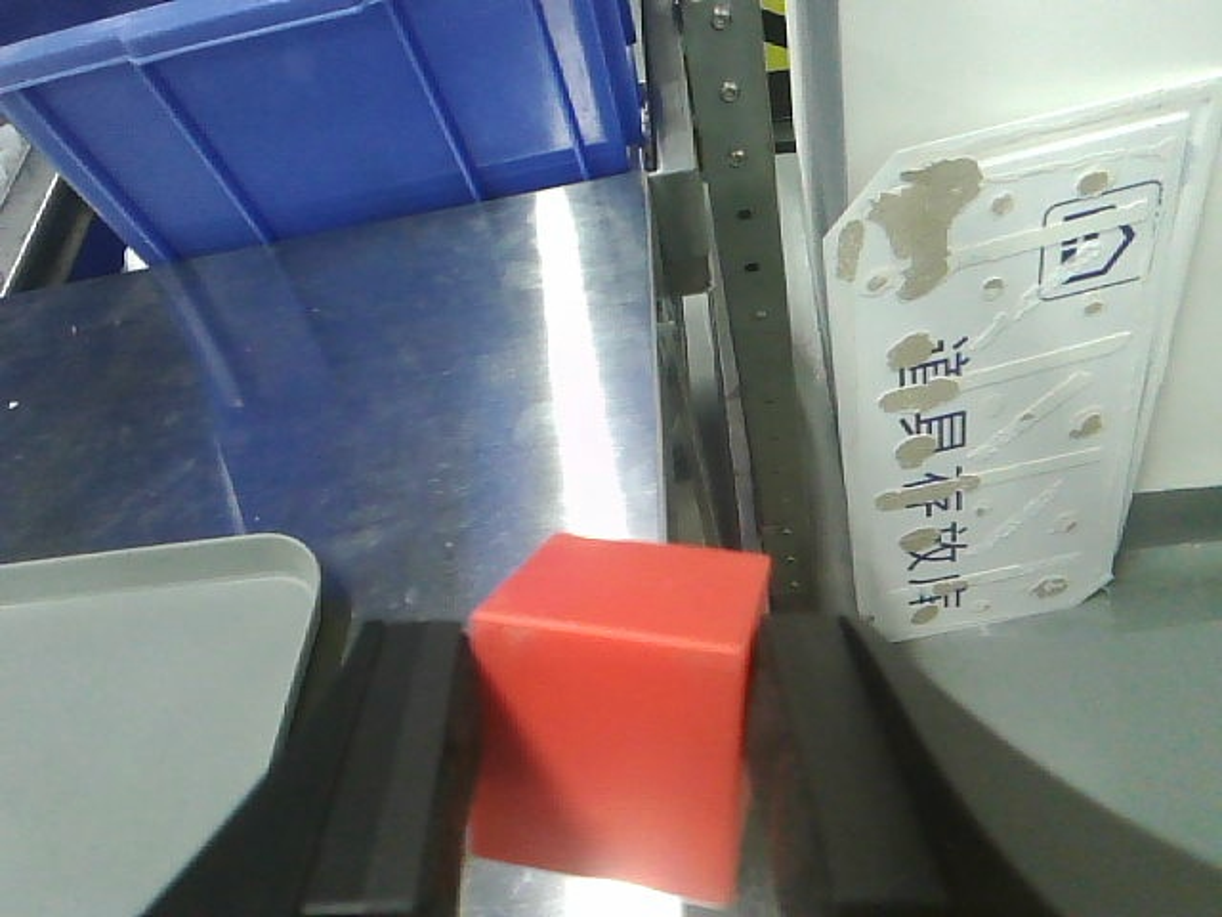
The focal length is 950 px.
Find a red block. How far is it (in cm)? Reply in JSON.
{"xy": [621, 707], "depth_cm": 11.1}
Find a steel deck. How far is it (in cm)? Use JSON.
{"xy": [382, 363], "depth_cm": 46.1}
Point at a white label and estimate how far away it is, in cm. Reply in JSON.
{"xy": [1012, 383], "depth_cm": 89.3}
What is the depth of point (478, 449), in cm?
40.6
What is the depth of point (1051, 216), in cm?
77.8
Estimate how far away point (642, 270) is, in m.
0.467
